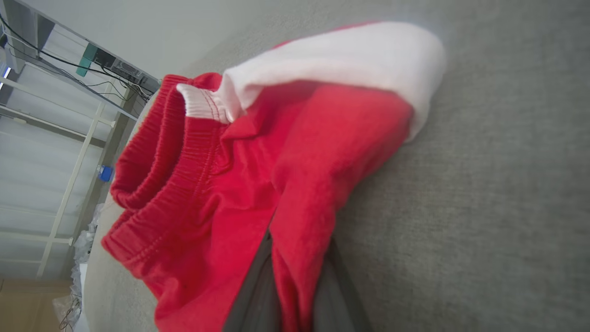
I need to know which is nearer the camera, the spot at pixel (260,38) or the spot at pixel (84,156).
The spot at pixel (260,38), it seems.
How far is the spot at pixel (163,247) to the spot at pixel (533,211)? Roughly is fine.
About 142mm apart.
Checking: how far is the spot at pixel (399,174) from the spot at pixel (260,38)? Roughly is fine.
208mm
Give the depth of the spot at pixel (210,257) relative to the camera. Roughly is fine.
The depth is 118mm.
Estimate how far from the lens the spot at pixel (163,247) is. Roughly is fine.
I'd estimate 113mm.
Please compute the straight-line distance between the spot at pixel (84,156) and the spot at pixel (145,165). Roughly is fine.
Somewhere around 2497mm.
